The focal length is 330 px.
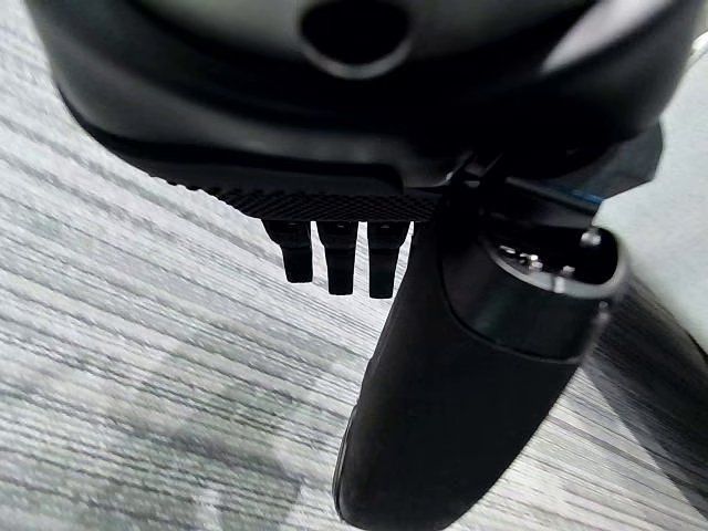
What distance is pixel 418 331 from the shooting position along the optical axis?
67 mm

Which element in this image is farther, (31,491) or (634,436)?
(634,436)

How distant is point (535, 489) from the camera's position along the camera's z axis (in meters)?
0.26

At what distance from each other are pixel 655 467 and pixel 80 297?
53.4cm

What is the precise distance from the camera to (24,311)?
0.15 meters

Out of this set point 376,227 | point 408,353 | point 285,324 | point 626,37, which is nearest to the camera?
point 626,37

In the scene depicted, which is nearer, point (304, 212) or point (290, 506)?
point (304, 212)

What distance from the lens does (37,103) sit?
8.58 inches

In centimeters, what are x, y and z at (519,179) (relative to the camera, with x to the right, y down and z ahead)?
(2.5, -1.7, 5.6)

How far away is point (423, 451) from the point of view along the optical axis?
0.250 ft

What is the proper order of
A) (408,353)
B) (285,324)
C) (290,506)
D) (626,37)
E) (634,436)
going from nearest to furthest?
(626,37)
(408,353)
(290,506)
(285,324)
(634,436)

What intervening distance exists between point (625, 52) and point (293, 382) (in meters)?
0.20

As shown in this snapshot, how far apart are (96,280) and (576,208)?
221 millimetres

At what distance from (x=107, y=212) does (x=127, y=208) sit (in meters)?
0.01

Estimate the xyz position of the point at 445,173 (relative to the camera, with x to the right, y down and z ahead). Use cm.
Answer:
(1.3, -1.9, 5.8)

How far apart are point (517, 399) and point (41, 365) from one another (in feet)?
0.64

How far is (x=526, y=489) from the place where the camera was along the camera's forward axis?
0.831 feet

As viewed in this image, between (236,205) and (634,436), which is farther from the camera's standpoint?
(634,436)

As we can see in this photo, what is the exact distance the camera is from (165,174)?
0.06 metres

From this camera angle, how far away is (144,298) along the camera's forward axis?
18.9 centimetres

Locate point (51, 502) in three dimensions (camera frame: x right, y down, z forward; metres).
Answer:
(-0.122, 0.086, 0.125)

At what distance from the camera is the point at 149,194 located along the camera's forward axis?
0.745ft

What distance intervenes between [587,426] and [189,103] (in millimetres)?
421
